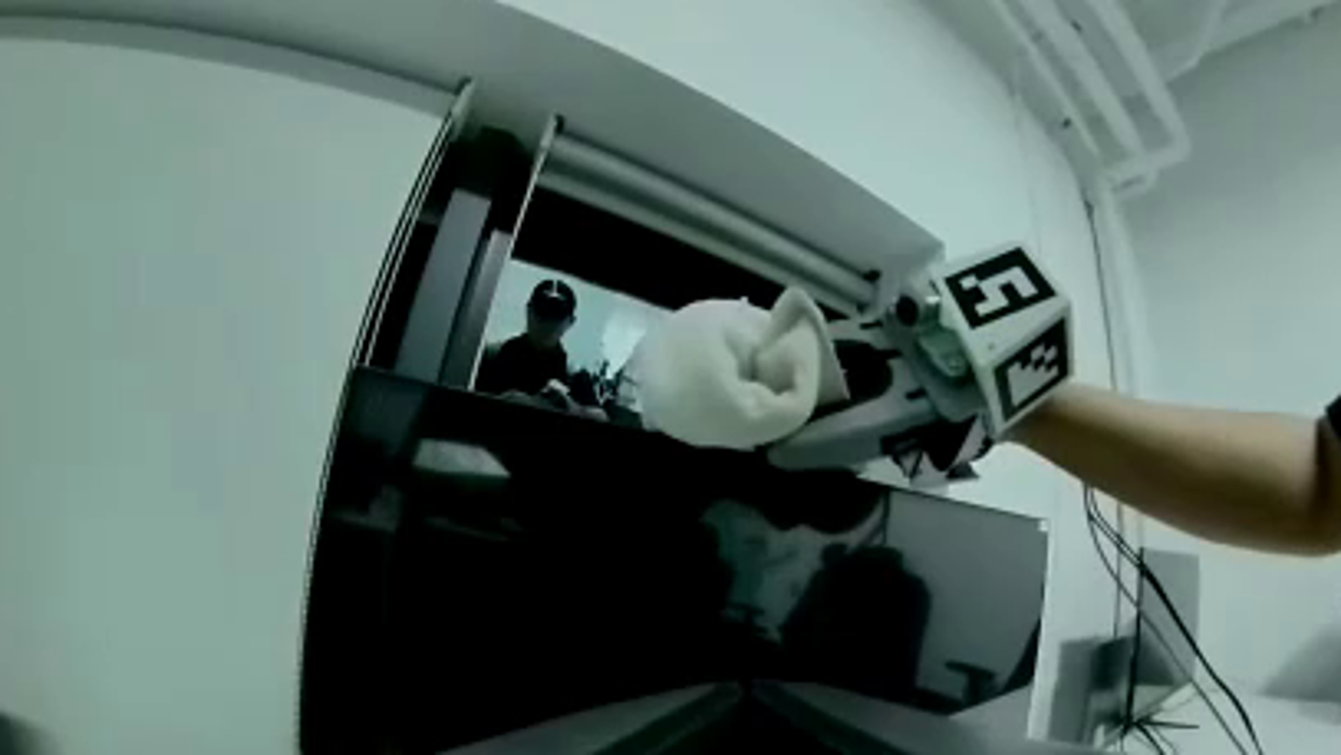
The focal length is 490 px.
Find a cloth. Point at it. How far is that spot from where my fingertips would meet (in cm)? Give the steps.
Where the fingertips would meet: at (778, 677), depth ≈ 11.0 cm
Cloth: at (733, 374), depth ≈ 23.4 cm
Ahead = object depth - fingertip depth = 23.4 - 11.0 = 12.4 cm
Right of the fingertips ≈ -1.4 cm
Down from the fingertips ≈ -8.9 cm
Straight-line distance = √(ahead² + right² + down²) = √(12.4² + (-1.4)² + (-8.9)²) = 15.3 cm
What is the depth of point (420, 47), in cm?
49.4
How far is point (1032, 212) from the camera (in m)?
1.228
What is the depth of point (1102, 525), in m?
1.234
